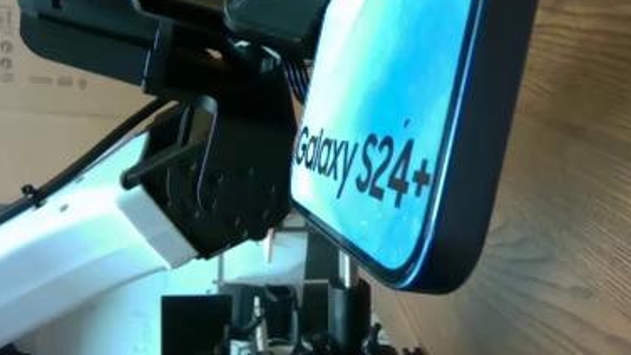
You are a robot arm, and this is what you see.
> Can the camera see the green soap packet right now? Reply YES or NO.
NO
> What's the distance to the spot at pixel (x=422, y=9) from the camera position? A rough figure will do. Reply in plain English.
The spot at pixel (x=422, y=9) appears at a camera distance of 3 inches.
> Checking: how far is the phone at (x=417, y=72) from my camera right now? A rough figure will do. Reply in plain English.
The phone at (x=417, y=72) has a depth from the camera of 3 inches.
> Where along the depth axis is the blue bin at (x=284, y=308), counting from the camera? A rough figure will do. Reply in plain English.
There isn't a blue bin in this view.
